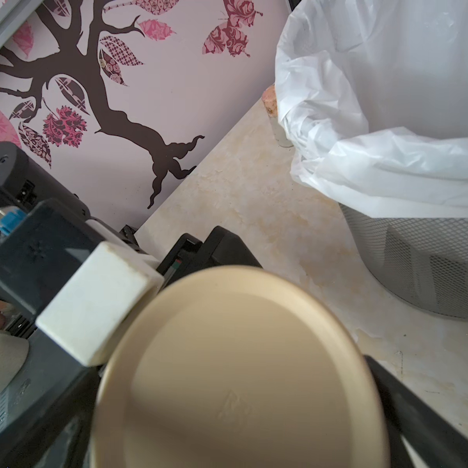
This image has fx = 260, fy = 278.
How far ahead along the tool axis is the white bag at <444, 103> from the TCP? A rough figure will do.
around 24cm
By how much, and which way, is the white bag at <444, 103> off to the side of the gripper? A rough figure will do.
right: 23cm
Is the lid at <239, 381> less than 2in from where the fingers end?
yes
